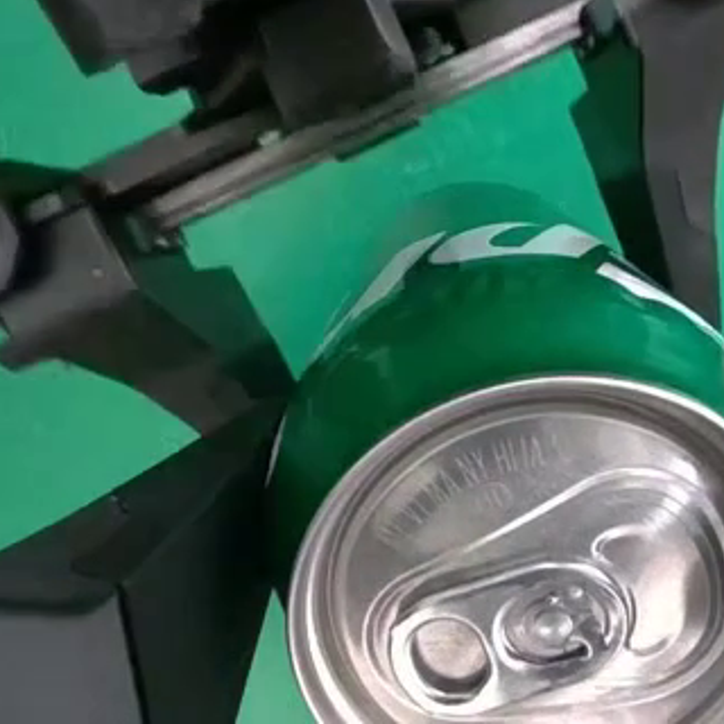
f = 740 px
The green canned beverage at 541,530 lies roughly 0.031 m from the fingertips.
